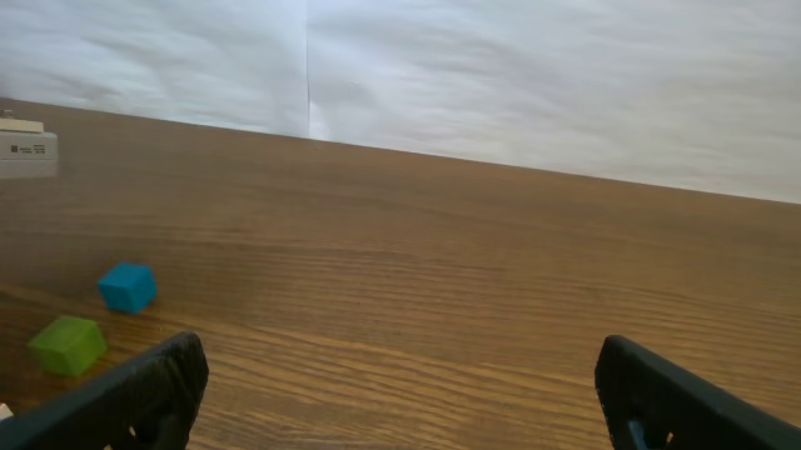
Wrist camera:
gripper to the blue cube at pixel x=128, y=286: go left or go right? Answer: left
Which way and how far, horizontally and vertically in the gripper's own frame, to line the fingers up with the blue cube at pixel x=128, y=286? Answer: 21.1 cm left; 11.3 cm down
